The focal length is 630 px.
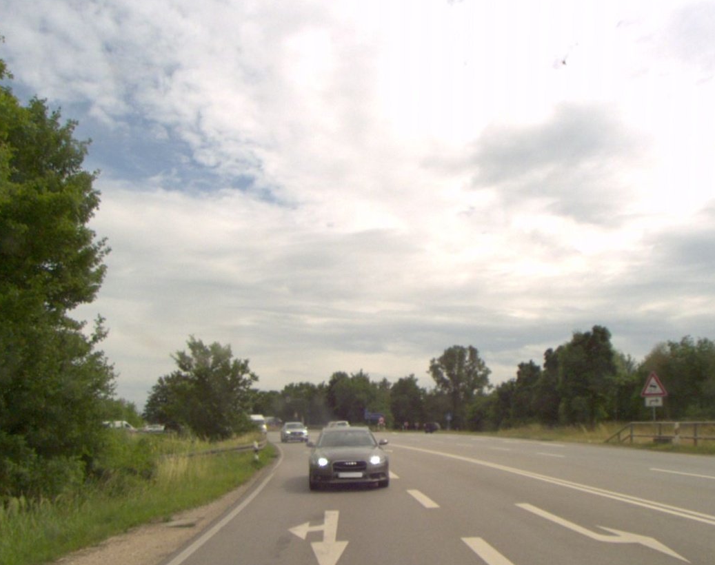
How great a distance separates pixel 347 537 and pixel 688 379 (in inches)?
2024

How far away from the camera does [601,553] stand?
7.02 metres

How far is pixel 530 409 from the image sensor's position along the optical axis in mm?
67797

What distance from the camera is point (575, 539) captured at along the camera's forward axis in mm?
7881

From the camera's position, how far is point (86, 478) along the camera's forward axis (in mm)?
13685

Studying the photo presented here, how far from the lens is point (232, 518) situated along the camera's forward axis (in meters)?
10.7

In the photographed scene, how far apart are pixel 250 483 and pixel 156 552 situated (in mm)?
8949

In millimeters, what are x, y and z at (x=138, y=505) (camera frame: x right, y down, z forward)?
(-4423, 4474, 12012)

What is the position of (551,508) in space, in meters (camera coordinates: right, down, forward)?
(3.51, 4.04, 10.68)

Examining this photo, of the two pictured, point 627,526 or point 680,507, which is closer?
point 627,526

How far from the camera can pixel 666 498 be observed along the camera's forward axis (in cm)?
1139

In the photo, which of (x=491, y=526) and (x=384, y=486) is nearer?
(x=491, y=526)

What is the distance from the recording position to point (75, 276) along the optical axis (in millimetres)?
14253

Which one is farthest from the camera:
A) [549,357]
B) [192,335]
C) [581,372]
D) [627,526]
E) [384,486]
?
[549,357]

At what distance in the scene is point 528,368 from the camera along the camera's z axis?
79.2m

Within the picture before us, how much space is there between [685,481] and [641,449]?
40.0 feet

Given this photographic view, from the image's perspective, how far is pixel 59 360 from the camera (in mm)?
12063

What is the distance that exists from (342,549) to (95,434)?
21.9ft

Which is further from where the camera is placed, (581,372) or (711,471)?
(581,372)

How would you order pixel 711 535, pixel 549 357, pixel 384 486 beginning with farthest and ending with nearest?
pixel 549 357 → pixel 384 486 → pixel 711 535

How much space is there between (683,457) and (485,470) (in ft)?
25.0

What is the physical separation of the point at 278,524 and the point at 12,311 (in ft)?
18.7

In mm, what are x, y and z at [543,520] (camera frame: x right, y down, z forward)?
(2979, 3767, 9432)
